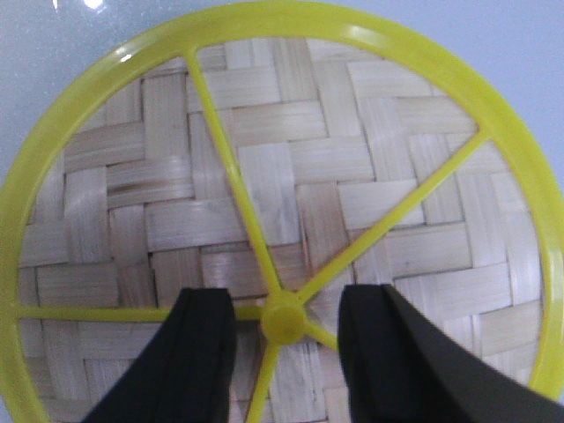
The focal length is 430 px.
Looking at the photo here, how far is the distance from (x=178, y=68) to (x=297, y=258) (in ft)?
0.261

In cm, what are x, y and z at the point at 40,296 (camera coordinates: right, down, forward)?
(-8.3, 3.3, 15.3)

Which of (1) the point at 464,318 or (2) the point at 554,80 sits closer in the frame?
(1) the point at 464,318

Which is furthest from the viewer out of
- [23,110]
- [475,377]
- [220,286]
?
[23,110]

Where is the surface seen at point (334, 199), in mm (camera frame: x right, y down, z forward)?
(18, -1, 145)

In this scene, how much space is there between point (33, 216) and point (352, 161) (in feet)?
0.372

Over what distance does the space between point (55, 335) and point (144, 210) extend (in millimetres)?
55

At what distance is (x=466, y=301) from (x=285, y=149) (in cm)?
8.2

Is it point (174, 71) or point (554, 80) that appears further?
point (554, 80)

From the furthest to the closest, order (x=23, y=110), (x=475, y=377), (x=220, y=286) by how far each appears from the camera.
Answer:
(x=23, y=110) > (x=220, y=286) > (x=475, y=377)

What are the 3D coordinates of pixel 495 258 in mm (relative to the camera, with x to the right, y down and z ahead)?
(77, 20, 155)

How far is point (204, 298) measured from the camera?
10.3cm

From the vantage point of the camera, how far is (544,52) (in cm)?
18.3

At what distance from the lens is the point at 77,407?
15.3cm

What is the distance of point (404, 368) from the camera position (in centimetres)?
8.2

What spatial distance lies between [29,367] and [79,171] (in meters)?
0.072

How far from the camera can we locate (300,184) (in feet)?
0.476

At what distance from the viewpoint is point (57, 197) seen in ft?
0.504

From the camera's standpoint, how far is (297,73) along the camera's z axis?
155 mm

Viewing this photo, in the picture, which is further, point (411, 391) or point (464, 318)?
point (464, 318)

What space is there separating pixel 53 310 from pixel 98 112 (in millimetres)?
71

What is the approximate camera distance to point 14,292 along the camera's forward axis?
0.505 ft

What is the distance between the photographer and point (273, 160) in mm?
147
